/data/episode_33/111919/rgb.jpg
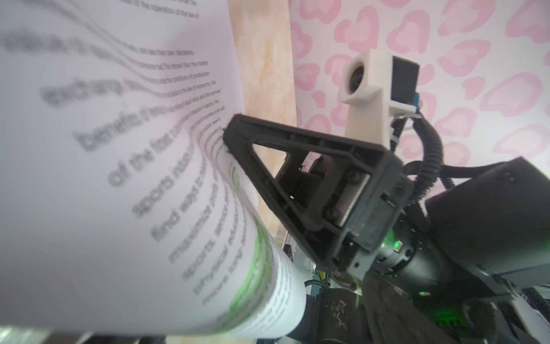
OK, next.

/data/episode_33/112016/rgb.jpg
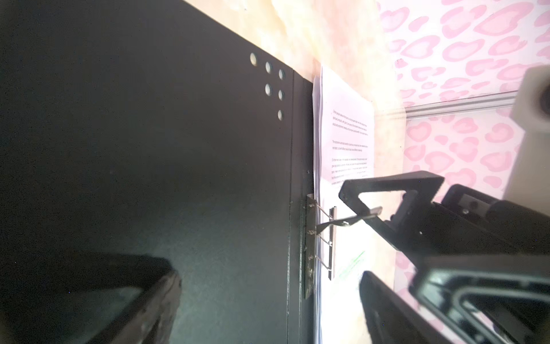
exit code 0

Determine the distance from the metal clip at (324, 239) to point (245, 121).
Roughly 15.3 centimetres.
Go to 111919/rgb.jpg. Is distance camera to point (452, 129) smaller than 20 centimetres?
nope
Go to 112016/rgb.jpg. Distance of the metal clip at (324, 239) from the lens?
It's 21.3 centimetres away.
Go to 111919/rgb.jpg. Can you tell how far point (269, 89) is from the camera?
25.0 centimetres from the camera.
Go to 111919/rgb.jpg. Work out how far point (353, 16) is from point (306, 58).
Roughly 10.0 centimetres in a straight line.
